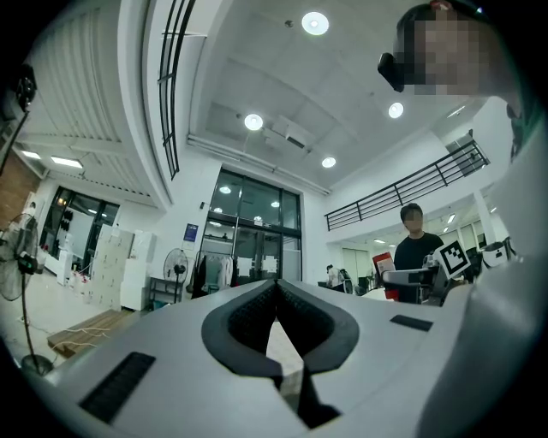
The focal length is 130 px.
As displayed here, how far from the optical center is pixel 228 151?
13.512ft

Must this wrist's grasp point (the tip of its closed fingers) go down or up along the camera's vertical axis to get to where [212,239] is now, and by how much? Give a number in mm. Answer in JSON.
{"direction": "down", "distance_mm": 593}

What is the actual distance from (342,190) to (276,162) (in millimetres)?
3476

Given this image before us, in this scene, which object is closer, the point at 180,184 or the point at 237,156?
the point at 180,184

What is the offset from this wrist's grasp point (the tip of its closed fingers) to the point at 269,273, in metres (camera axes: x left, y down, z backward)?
(0.160, 1.868, -4.133)

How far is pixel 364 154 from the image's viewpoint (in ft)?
16.04

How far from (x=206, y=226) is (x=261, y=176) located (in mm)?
2813

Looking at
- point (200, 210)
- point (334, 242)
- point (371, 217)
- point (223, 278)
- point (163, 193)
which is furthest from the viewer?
point (334, 242)

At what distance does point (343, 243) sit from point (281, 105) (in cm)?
660.2

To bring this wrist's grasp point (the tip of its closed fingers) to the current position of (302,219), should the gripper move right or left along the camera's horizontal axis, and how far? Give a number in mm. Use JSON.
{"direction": "right", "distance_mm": 1262}

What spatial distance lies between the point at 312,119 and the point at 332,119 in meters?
0.75

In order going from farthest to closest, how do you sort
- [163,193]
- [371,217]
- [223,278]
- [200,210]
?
[371,217], [200,210], [223,278], [163,193]

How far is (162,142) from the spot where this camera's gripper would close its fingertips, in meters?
2.60

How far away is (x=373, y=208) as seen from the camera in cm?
430.8

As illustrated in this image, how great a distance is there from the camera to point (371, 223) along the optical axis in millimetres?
4250

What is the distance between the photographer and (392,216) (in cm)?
361.6

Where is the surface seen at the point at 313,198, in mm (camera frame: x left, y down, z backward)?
(-1992, -980, -6230)

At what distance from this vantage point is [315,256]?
5113 mm

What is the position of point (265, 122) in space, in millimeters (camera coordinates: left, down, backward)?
(291, -3538, -4173)

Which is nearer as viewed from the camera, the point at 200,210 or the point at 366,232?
the point at 200,210

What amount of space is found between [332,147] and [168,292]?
24.574 feet

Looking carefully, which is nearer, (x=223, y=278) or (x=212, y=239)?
(x=223, y=278)

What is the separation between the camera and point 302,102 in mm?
3442

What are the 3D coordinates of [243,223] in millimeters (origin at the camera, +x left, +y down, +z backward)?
(1014, 204, -4284)

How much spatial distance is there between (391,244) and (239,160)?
30.267 ft

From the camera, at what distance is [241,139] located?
4720 millimetres

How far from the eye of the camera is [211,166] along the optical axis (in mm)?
4049
